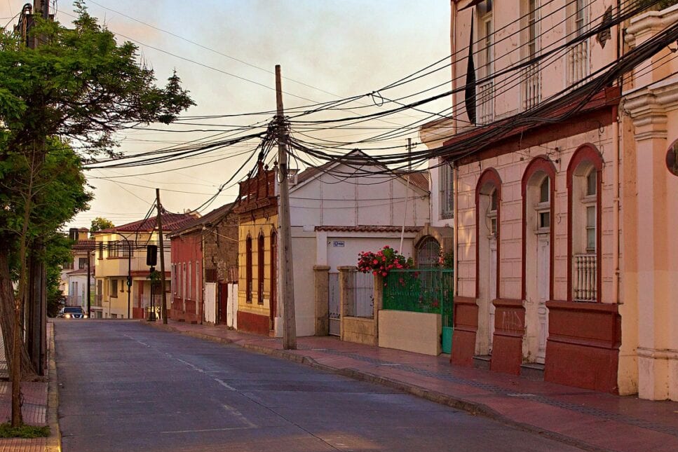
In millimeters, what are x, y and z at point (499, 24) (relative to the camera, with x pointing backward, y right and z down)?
(-21227, 3122, -3932)

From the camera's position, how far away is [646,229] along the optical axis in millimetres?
16059

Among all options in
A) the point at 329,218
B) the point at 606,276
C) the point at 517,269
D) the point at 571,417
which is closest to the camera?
the point at 571,417

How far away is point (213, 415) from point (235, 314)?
3201cm

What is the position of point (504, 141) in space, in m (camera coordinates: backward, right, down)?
(-21.05, 3.18, -1.62)

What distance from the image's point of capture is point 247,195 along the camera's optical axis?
44344 millimetres

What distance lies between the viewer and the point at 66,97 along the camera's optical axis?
1616cm

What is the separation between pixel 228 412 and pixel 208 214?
4339 centimetres

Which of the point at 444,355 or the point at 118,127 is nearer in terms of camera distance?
the point at 118,127

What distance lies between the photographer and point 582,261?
1815 cm

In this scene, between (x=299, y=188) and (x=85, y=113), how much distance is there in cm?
2195

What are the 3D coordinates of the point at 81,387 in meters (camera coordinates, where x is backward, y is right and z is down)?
(-19.44, -4.61, 2.90)

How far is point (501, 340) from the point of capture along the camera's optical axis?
2111cm

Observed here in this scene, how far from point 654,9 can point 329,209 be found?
77.0 feet

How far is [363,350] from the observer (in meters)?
28.7

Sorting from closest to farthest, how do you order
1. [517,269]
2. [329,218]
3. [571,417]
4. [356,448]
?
[356,448] < [571,417] < [517,269] < [329,218]

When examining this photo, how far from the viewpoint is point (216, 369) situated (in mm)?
23330

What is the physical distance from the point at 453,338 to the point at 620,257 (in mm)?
7255

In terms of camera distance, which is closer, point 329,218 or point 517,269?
point 517,269

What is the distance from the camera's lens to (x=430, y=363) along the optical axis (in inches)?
937

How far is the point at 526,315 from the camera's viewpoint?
20252 millimetres

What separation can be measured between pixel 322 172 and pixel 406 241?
388 cm

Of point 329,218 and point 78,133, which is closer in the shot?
point 78,133
